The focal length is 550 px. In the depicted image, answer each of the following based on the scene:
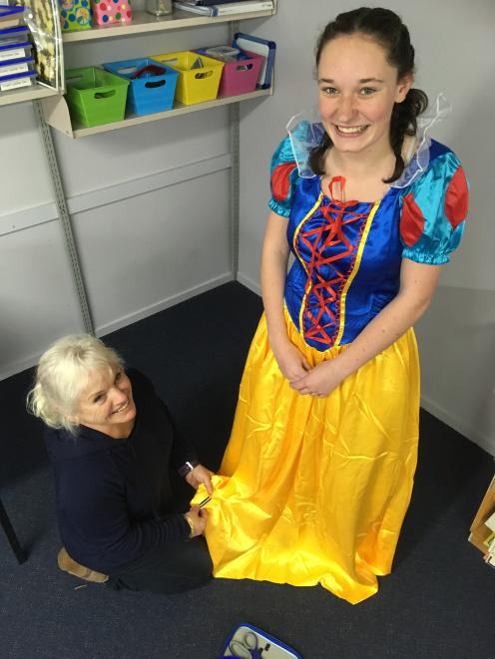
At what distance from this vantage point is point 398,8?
1791 mm

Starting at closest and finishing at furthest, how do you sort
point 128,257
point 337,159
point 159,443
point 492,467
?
1. point 337,159
2. point 159,443
3. point 492,467
4. point 128,257

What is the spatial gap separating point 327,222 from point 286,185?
155mm

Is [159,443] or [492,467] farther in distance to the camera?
[492,467]

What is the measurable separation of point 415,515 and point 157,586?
0.96 m

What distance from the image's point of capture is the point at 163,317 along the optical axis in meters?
2.91

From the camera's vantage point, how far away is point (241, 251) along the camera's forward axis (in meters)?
3.07

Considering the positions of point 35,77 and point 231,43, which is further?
point 231,43

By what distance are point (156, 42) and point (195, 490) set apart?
177 cm

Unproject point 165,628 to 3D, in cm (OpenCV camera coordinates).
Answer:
(-25, 92, 168)

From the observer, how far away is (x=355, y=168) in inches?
46.6

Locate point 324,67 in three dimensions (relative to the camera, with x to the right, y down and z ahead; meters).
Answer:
(0.15, -0.51, 1.07)

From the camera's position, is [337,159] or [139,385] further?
[139,385]

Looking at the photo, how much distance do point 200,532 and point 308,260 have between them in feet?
3.07

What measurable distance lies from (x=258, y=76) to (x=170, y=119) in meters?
0.43

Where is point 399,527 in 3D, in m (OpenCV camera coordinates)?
(0.47, 0.62, 1.70)

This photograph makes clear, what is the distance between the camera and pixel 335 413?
4.78 ft

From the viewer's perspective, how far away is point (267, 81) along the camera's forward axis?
92.5 inches

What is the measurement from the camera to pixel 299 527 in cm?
177

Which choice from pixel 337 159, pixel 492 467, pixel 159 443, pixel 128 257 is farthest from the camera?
pixel 128 257

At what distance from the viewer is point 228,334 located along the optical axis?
110 inches

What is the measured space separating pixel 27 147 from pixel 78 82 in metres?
0.31

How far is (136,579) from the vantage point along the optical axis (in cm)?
166
